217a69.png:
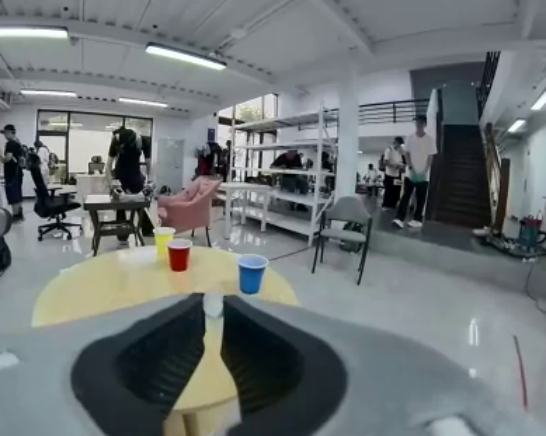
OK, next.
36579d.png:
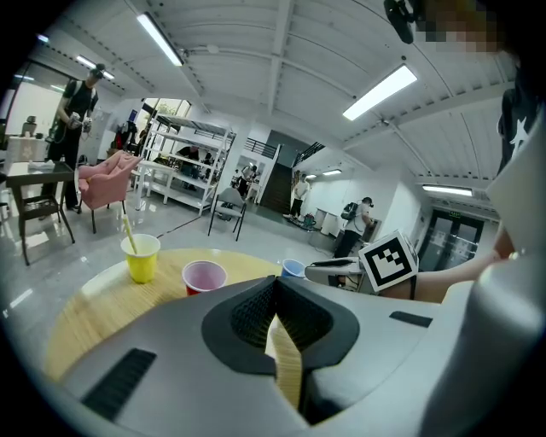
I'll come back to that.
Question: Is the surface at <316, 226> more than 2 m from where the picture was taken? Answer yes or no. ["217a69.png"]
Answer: yes

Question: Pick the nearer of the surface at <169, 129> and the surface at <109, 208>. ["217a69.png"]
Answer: surface at <109, 208>

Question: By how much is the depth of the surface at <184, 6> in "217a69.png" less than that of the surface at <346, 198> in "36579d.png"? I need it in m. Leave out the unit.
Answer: 2.65

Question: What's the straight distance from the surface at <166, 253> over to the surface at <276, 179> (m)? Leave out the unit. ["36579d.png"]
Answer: 5.47

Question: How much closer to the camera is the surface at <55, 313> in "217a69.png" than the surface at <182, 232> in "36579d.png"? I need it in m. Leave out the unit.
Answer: 1.40

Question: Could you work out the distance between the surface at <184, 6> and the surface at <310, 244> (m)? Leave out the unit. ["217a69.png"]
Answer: 3.53

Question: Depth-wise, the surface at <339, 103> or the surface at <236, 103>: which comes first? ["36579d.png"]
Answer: surface at <339, 103>

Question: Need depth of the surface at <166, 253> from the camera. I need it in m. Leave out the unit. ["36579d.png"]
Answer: 0.29

